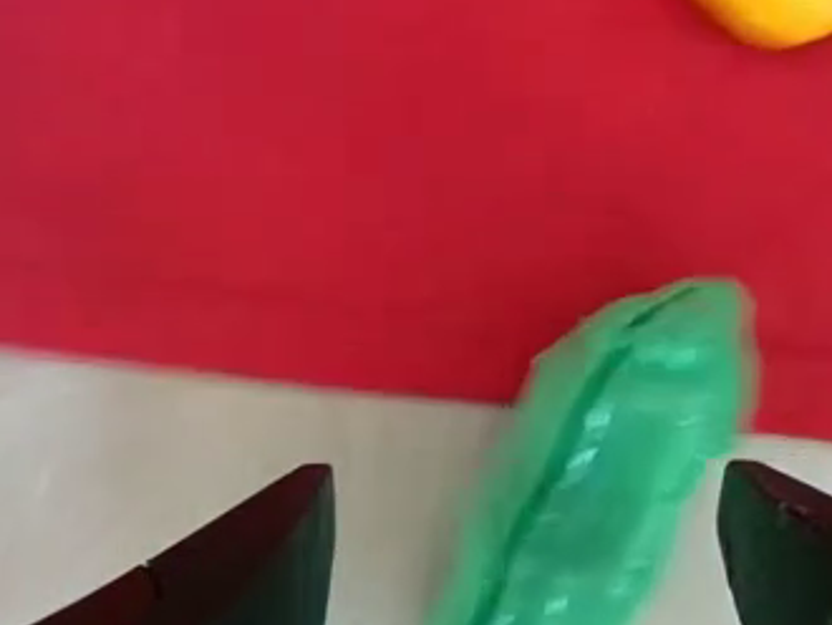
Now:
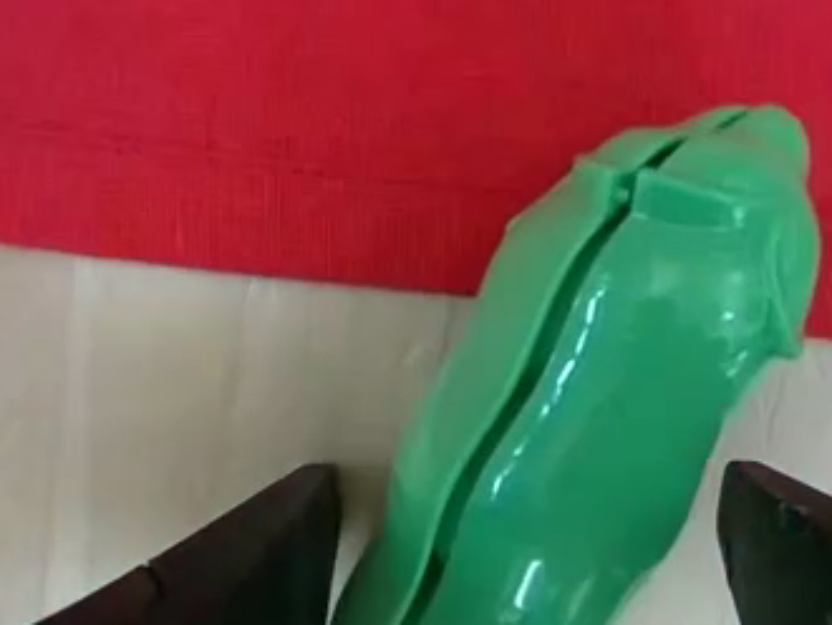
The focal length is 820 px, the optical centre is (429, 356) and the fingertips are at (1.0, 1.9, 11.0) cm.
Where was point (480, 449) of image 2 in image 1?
[524, 514]
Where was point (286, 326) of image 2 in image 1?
[379, 427]
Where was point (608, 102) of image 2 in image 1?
[601, 278]
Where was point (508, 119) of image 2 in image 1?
[531, 289]
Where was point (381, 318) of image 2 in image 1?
[447, 422]
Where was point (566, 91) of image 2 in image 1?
[571, 272]
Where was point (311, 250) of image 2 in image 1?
[397, 375]
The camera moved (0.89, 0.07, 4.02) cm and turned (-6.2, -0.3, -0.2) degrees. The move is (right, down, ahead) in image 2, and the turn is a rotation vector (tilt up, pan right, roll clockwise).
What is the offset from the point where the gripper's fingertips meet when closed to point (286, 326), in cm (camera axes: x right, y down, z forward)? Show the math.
In image 1: (379, 427)
Lens distortion: small
Corrected for the turn = (379, 427) rotated by (6.2, 0.3, 0.2) degrees = (383, 338)
Shift in x = 383 − 286 = 97 px
Pixels from centre = 383 − 429 = -46 px
Depth = (focal length × move right − pixels from centre × move ahead) / shift = (820 × 0.89 − (-46) × 4.02) / 97 = (729.8 − (-184.92)) / 97 = 914.72 / 97 = 9.4 cm
Right of the camera = (x − centre x) × depth / focal length = (286 − 429) × 9.4 / 820 = -1.6 cm
Down from the camera = (y − centre y) × depth / focal length = (326 − 356) × 9.4 / 820 = -0.3 cm
Offset = (right, down, depth) − fingertips = (-1.6, -0.3, 9.4) − (1.0, 1.9, 11.0) = (-2.6, -2.2, -1.6) cm
Would closing now pinch that exact spot? no
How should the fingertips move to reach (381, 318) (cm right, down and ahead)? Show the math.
In image 1: (447, 422)
Lens distortion: small
Corrected for the turn = (447, 422) rotated by (6.2, 0.3, 0.2) degrees = (451, 333)
Shift in x = 451 − 381 = 70 px
Pixels from centre = 451 − 429 = 22 px
Depth = (focal length × move right − pixels from centre × move ahead) / shift = (820 × 0.89 − 22 × 4.02) / 70 = (729.8 − 88.44) / 70 = 641.36 / 70 = 9.2 cm
Right of the camera = (x − centre x) × depth / focal length = (381 − 429) × 9.2 / 820 = -0.5 cm
Down from the camera = (y − centre y) × depth / focal length = (318 − 356) × 9.2 / 820 = -0.4 cm
Offset = (right, down, depth) − fingertips = (-0.5, -0.4, 9.2) − (1.0, 1.9, 11.0) = (-1.5, -2.3, -1.8) cm
Would closing now pinch that exact spot? no
